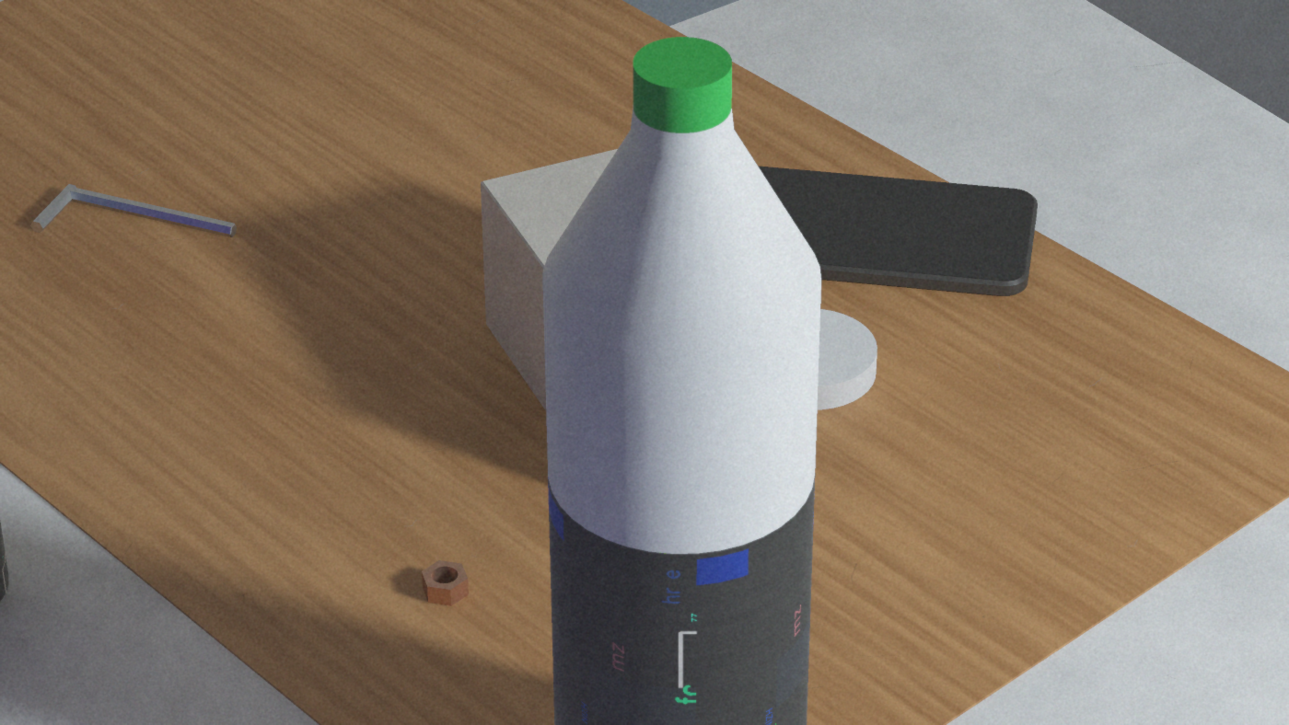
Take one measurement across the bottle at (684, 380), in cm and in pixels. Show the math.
Physical size ≈ 8.6 cm
Endpoints: (545, 380), (817, 380)
Apparent size = 817 - 545 = 272 px
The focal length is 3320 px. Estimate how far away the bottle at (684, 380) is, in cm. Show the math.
Distance = focal length · physical size / apparent size = 3320 · 8.6 / 272 = 105.0 cm
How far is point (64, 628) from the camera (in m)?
1.268
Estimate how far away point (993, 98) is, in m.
1.573
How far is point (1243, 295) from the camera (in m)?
1.442
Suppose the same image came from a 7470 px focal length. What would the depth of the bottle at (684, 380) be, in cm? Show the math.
Distance = focal length · physical size / apparent size = 7470 · 8.6 / 272 = 236.2 cm
